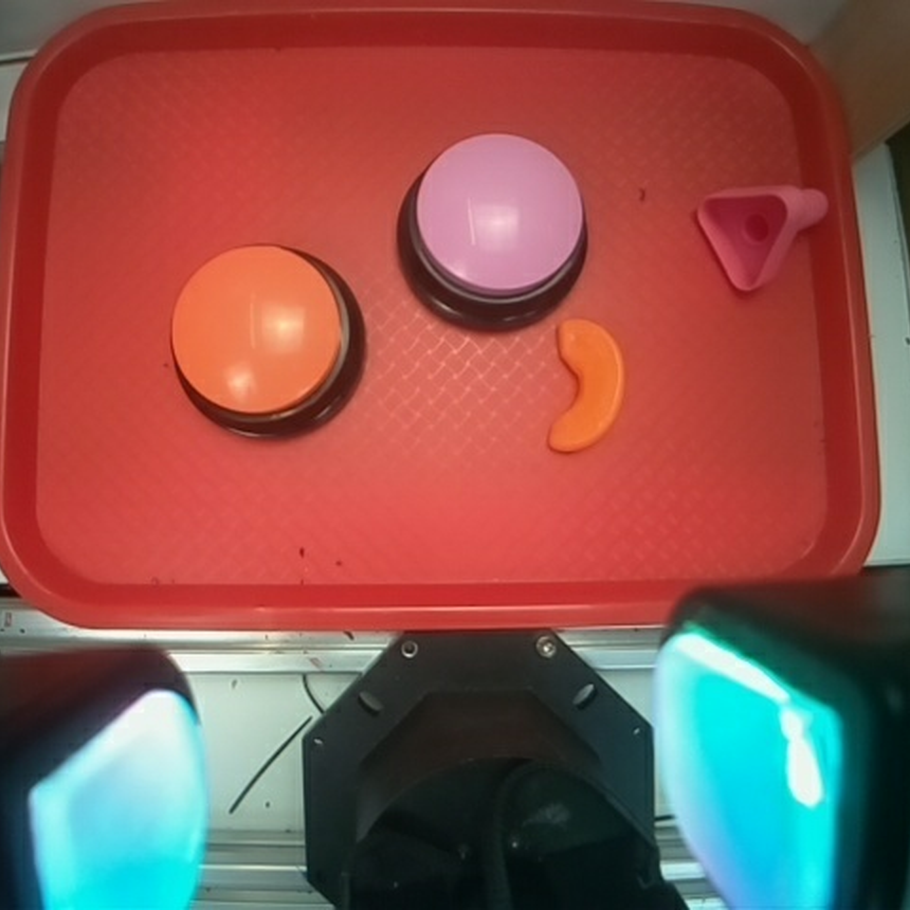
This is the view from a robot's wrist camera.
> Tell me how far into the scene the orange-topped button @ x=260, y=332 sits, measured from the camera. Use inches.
10.0 inches
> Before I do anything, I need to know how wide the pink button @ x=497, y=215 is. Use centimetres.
7.3 centimetres
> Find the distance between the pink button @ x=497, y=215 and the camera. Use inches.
10.3 inches
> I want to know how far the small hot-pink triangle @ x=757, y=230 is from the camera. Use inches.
11.2 inches
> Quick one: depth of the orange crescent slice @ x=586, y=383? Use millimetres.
288 millimetres
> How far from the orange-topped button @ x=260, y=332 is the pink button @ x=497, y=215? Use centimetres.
11.0 centimetres
